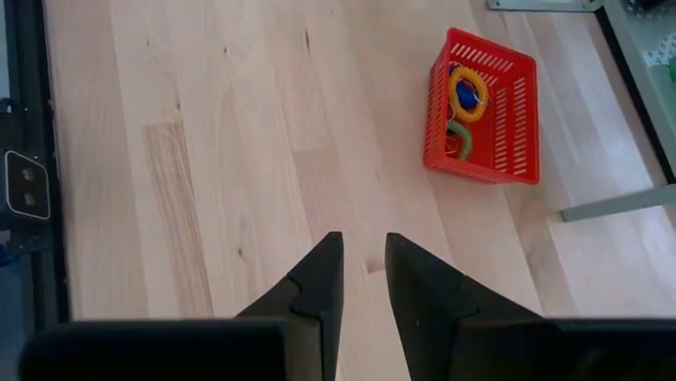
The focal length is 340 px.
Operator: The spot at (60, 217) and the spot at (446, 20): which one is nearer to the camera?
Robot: The spot at (60, 217)
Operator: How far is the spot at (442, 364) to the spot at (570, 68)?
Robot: 22.0 inches
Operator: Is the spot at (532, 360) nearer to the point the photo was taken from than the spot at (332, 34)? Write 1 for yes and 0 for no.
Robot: 1
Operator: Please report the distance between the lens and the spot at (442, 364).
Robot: 2.7 inches
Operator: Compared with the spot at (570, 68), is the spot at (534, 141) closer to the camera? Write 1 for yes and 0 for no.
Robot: 1
